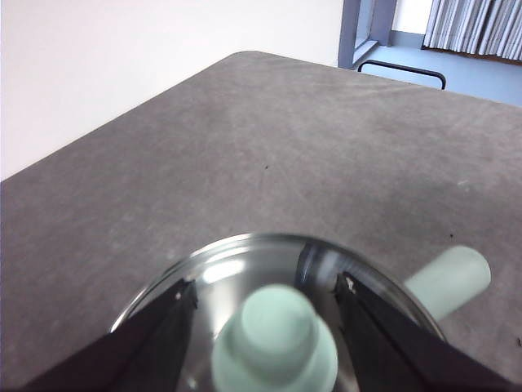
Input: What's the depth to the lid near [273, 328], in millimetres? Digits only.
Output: 133
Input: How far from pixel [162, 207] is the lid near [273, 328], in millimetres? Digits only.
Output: 350
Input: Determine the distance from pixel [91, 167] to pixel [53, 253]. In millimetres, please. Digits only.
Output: 157
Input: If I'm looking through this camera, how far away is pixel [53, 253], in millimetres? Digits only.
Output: 403
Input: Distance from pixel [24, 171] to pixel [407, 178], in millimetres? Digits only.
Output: 522
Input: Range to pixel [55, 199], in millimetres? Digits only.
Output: 470
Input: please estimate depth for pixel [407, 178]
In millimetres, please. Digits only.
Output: 493
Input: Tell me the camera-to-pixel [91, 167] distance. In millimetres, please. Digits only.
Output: 520
